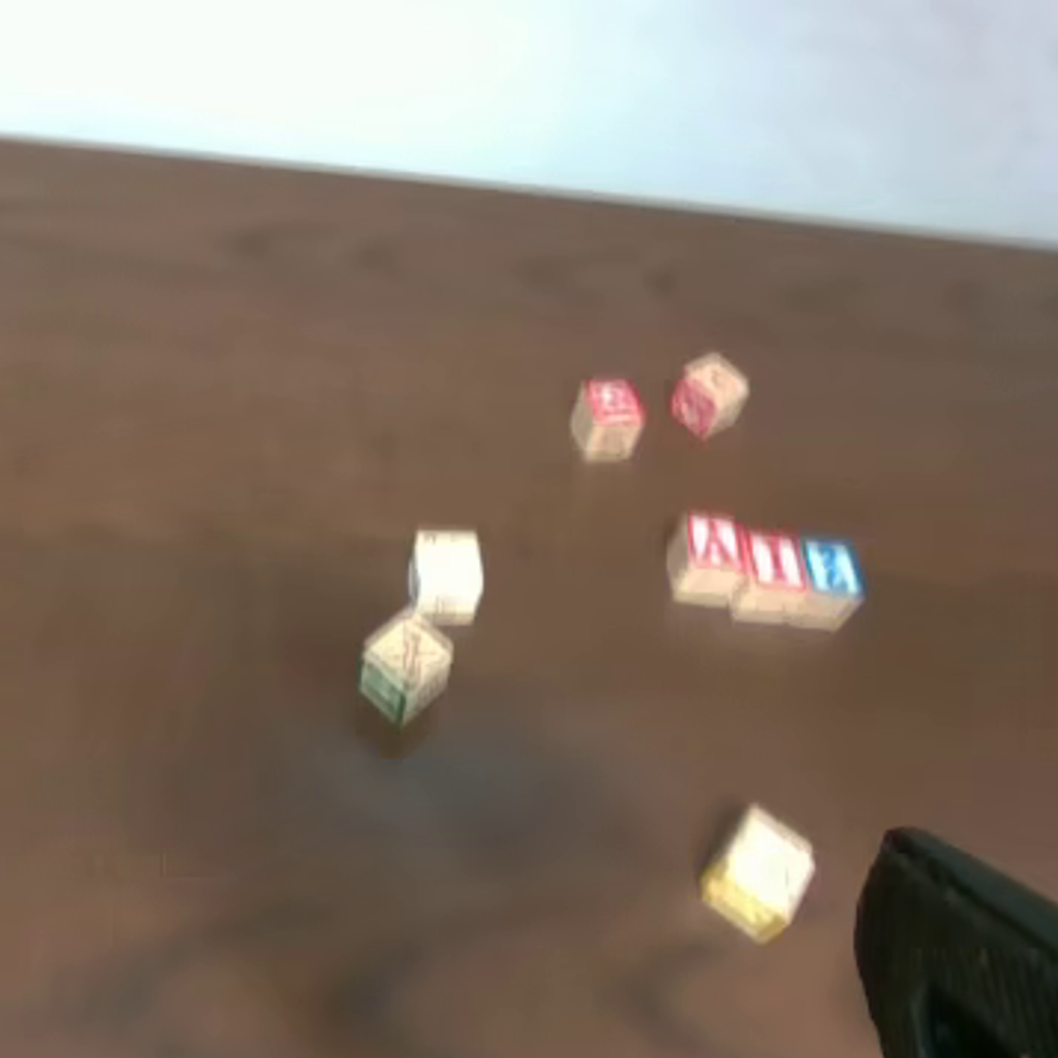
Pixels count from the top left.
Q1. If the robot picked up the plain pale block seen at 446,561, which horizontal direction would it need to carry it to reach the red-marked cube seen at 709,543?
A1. Right.

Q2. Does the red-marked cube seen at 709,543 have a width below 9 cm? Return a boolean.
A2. True

